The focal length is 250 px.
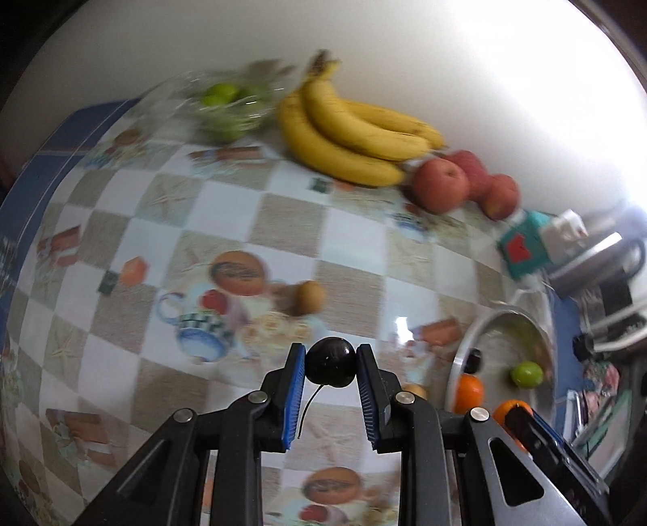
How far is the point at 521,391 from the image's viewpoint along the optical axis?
0.239 metres

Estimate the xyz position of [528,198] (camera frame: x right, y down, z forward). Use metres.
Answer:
(0.429, -0.185, 0.378)

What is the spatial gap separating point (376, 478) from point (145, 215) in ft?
1.092

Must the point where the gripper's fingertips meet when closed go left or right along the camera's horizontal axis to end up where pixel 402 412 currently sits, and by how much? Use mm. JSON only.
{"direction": "right", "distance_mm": 24}

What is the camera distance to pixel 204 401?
161 millimetres

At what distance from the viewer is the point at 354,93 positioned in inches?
11.11

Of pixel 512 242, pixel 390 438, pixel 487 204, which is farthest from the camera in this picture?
pixel 487 204

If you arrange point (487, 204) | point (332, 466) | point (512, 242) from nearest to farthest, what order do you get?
point (332, 466)
point (512, 242)
point (487, 204)

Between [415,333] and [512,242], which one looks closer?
[415,333]

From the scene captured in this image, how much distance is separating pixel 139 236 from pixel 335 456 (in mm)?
267

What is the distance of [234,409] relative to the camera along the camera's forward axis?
6.7 cm

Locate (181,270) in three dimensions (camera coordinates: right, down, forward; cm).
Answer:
(-12.8, -1.2, 19.2)

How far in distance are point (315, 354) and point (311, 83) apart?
0.282 metres

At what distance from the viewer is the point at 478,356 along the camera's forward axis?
212 millimetres

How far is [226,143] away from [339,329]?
260mm

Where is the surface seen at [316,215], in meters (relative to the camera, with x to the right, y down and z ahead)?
(-0.011, -0.069, 0.242)

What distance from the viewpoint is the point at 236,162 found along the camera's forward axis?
0.245 m

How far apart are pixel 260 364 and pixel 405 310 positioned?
0.142 meters

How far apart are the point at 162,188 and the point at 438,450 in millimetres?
298

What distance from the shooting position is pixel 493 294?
0.909 ft

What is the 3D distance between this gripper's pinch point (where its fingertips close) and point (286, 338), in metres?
0.074

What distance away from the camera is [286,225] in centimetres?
23.0

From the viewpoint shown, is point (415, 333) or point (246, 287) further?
point (415, 333)

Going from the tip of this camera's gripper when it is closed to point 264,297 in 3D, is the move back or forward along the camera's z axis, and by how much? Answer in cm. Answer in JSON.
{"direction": "forward", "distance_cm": 7.3}

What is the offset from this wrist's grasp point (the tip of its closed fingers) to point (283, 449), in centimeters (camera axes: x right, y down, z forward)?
(-1.3, 1.4, -6.9)

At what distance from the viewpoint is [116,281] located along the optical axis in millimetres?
169
